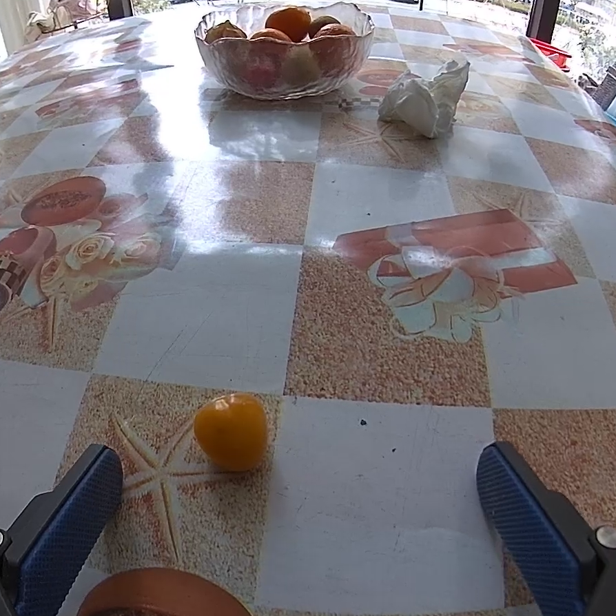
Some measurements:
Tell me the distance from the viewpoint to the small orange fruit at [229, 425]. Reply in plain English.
The small orange fruit at [229, 425] is at a depth of 10.3 centimetres.
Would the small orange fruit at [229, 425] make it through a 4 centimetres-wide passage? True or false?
true
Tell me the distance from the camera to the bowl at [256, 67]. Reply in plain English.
The distance from the camera to the bowl at [256, 67] comes out to 21.7 centimetres.
